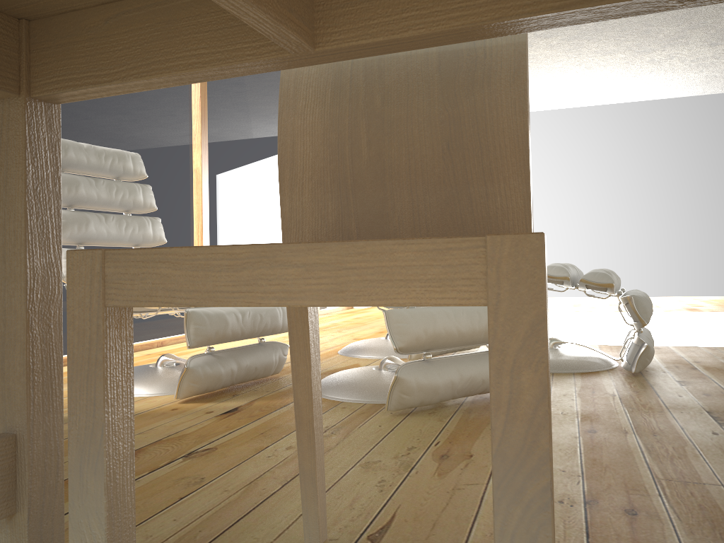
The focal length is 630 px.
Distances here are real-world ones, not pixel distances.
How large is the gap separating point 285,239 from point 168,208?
3006mm

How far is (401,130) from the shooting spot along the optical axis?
86cm

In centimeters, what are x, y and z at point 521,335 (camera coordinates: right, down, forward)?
(11, 6, 43)

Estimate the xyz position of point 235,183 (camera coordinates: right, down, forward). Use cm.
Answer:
(-90, -50, 449)

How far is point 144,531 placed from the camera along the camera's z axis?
3.33ft

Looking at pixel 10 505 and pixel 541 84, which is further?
pixel 541 84

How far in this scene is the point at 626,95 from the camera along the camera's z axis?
7583 millimetres

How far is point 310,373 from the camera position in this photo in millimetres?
922

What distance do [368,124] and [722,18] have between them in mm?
5602

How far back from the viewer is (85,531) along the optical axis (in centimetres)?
54

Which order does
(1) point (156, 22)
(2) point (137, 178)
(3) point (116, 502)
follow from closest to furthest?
1. (3) point (116, 502)
2. (1) point (156, 22)
3. (2) point (137, 178)

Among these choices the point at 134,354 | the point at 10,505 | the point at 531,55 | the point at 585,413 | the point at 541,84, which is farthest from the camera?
the point at 541,84

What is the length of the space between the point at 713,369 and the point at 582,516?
171 cm

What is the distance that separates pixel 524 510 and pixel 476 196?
47cm

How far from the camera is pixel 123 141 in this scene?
3361 mm

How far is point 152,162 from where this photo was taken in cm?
359

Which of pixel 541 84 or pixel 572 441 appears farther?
pixel 541 84

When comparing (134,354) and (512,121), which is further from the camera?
(134,354)

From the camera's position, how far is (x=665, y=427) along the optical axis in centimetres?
158

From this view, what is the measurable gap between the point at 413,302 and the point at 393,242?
0.05 meters

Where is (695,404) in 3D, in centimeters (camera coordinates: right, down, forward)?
(98, 44, 184)

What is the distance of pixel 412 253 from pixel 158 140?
3480 mm

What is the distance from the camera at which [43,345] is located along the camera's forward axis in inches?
29.5
